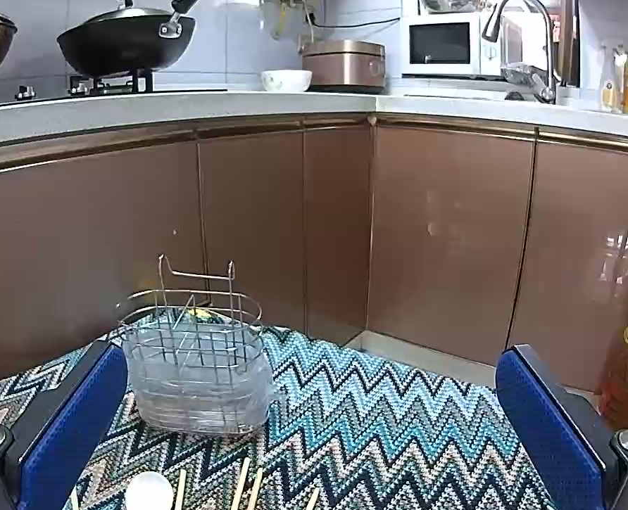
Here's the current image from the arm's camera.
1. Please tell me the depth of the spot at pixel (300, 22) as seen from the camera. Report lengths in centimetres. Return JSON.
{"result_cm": 161.9}
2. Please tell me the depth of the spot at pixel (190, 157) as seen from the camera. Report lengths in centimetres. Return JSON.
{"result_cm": 69.7}
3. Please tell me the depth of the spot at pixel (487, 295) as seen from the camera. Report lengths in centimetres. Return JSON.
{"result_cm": 109.8}
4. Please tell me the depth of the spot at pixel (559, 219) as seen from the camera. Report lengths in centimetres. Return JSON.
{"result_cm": 92.3}
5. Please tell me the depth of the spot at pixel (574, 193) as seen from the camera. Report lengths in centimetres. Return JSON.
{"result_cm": 88.3}
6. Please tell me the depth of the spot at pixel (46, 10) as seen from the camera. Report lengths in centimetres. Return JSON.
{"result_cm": 84.5}
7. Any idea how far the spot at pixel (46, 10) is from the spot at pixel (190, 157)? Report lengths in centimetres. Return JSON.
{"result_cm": 69.8}
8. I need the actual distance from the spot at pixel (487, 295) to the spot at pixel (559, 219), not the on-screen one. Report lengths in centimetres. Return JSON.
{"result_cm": 28.7}
